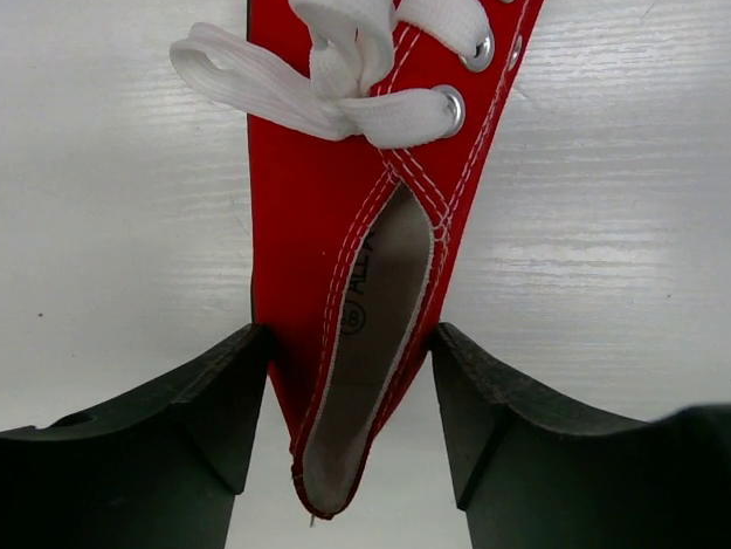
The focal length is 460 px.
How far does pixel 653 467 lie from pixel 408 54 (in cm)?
9.0

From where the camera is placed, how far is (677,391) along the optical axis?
0.18 meters

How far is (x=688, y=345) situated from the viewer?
0.571 ft

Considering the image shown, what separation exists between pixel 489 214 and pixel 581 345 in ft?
0.21

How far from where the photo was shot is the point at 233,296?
180 mm

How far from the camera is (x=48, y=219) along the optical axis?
17.5cm

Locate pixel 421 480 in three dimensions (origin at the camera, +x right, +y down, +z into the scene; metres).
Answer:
(0.025, 0.092, 0.201)

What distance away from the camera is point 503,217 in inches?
6.45

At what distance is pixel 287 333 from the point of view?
14.1cm

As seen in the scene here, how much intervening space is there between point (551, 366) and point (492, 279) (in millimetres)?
45

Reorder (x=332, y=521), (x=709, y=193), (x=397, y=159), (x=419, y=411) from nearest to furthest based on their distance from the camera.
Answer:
(x=397, y=159) < (x=709, y=193) < (x=419, y=411) < (x=332, y=521)

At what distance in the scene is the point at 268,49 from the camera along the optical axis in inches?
4.81

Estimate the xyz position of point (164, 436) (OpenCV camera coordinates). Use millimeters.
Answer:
(-34, 27, 76)

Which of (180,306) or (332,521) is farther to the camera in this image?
(332,521)

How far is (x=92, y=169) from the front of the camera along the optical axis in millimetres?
168

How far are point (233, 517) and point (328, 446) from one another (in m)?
0.12

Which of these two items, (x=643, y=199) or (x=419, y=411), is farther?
(x=419, y=411)

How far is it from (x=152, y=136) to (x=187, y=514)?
5.11 inches

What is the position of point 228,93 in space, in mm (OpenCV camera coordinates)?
(-38, -51, 128)

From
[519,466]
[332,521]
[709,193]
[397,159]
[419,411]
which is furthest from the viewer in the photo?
[332,521]

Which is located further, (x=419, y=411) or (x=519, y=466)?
(x=419, y=411)

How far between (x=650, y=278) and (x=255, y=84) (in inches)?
5.94

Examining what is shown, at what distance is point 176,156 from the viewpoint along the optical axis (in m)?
0.17
